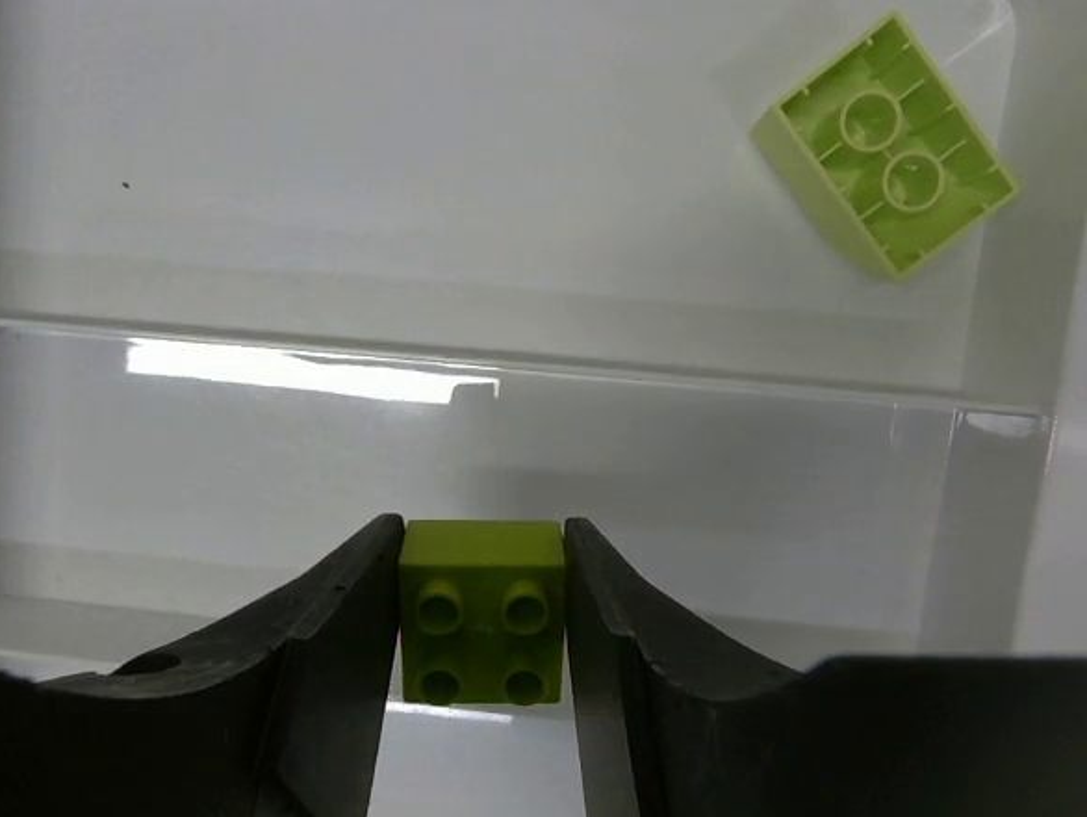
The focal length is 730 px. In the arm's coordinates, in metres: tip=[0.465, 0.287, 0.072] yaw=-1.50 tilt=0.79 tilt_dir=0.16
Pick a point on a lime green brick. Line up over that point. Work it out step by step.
Lime green brick: pixel (874, 143)
Where the gripper would land: (481, 533)
Error right in the image: about 0.084 m
Error up in the image: about 0.083 m
Image right, in the arm's axes = (cos(yaw), sin(yaw)) = (cos(-1.50), sin(-1.50)) = (0.071, -0.997)
Image up, in the arm's axes = (-sin(yaw), cos(yaw)) = (0.997, 0.071)
Move = error right * image right + error up * image up = 0.084 * (0.071, -0.997) + 0.083 * (0.997, 0.071) = (0.089, -0.078) m
New position = tip + move = (0.465, 0.287) + (0.089, -0.078) = (0.554, 0.209) m
Distance to move = sqrt(0.089^2 + (-0.078)^2) = 0.118 m
Already lined up (within 0.02 m)? 0.118 >= 0.02, so no
